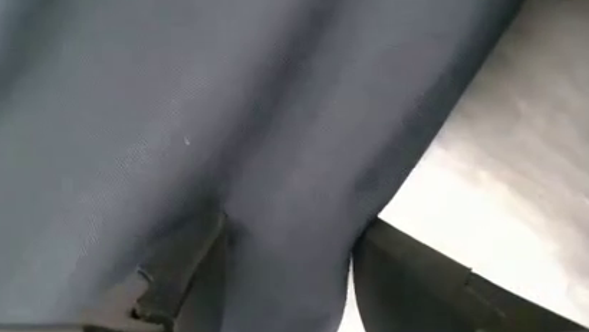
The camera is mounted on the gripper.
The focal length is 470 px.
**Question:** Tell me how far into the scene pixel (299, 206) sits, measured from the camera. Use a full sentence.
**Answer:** Along the camera's viewing axis, pixel (299, 206) is 4.3 inches out.

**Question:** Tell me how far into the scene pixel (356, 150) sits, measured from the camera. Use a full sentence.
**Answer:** Along the camera's viewing axis, pixel (356, 150) is 4.3 inches out.

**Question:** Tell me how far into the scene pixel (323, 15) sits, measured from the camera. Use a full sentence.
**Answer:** Along the camera's viewing axis, pixel (323, 15) is 4.4 inches out.

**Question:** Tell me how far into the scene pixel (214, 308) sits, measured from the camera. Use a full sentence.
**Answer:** Along the camera's viewing axis, pixel (214, 308) is 3.3 inches out.

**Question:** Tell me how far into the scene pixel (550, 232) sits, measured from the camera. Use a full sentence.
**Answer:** Along the camera's viewing axis, pixel (550, 232) is 4.6 inches out.

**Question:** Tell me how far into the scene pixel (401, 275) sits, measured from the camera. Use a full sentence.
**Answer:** Along the camera's viewing axis, pixel (401, 275) is 3.1 inches out.

